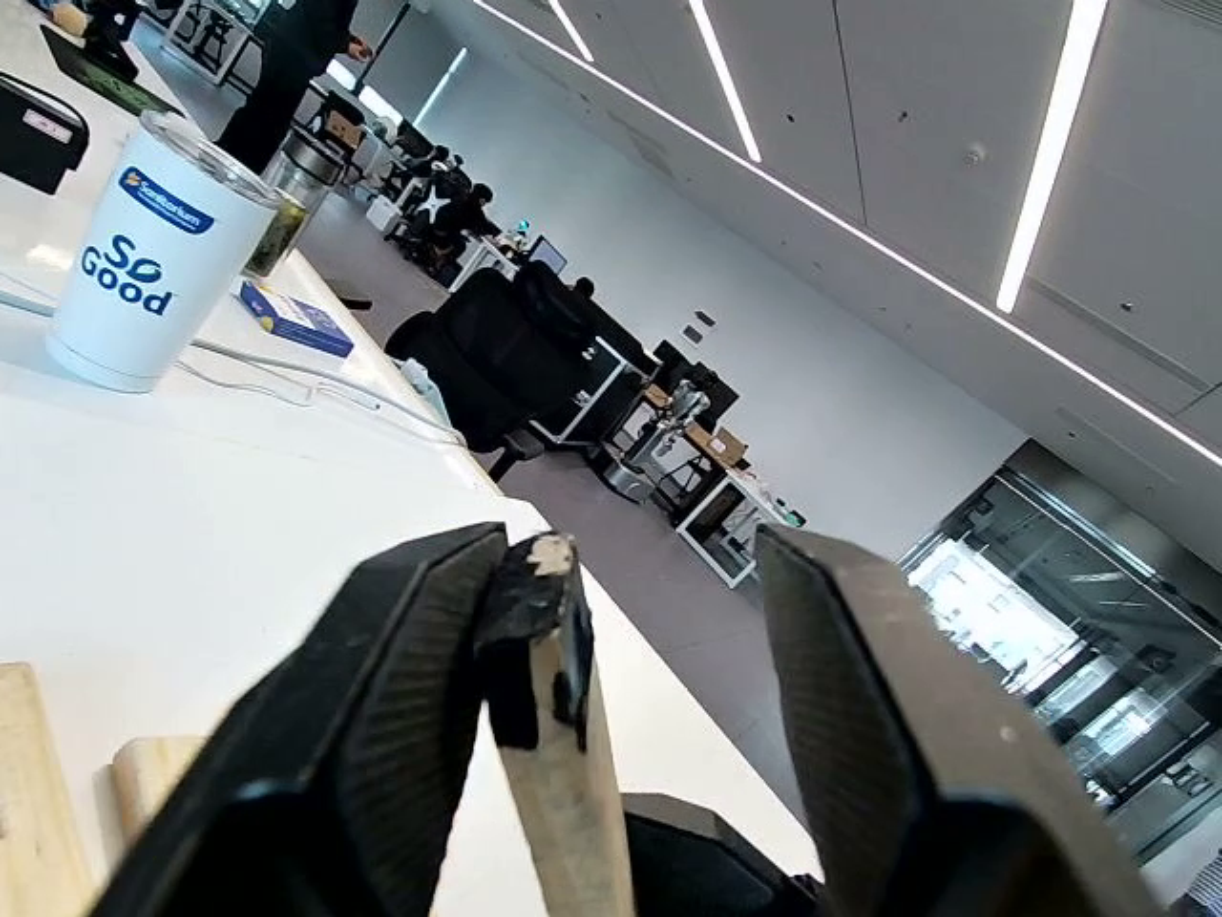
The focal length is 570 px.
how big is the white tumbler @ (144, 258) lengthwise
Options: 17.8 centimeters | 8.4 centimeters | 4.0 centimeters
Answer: 17.8 centimeters
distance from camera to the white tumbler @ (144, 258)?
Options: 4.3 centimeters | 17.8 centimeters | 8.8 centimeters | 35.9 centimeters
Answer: 35.9 centimeters
